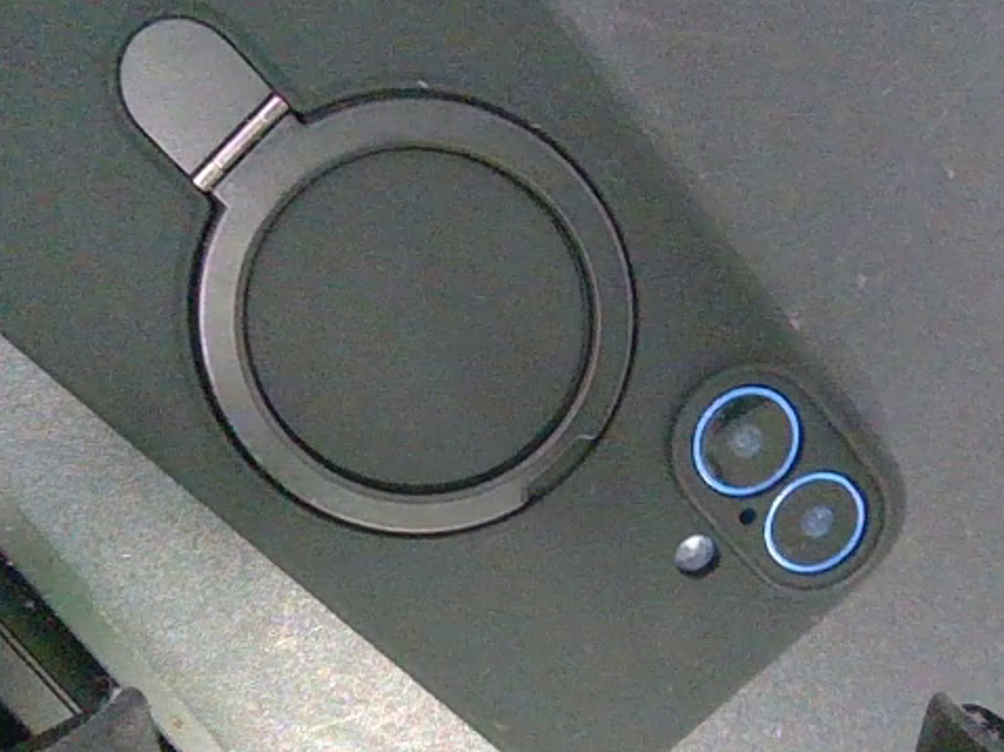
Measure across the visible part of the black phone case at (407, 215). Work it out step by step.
Physical span ≈ 8.5 cm
Edge pixels: (184, 483), (568, 24)
Apparent span = √((568 - 184)² + (483 - 24)²) = 598 px
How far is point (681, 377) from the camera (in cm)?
12.8
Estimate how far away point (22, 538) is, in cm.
12.1
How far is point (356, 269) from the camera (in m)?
0.117
